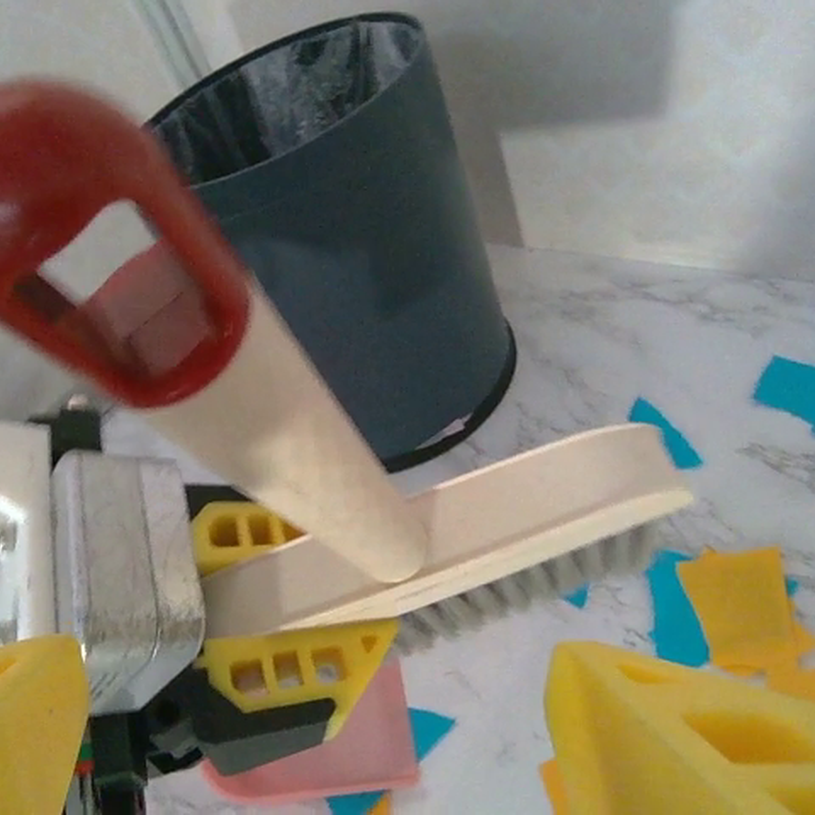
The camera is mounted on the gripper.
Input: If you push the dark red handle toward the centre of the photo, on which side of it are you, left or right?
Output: Left
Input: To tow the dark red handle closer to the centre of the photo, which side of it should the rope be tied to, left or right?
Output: Right
